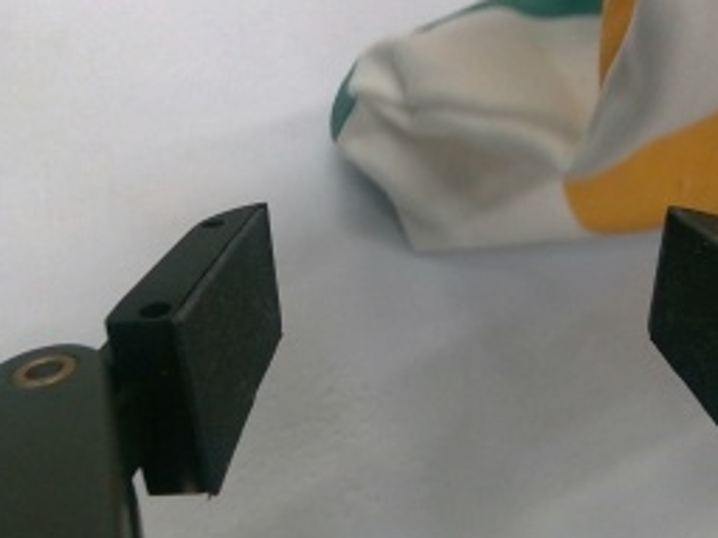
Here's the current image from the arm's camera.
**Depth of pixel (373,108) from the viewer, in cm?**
Around 16.7 cm.

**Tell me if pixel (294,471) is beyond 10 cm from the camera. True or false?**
true

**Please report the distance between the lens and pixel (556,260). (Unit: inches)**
Its depth is about 7.8 in.

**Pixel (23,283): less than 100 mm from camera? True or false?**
false

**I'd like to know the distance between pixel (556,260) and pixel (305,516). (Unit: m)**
The distance is about 0.111 m.

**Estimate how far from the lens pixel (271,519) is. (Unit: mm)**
151 mm or so.

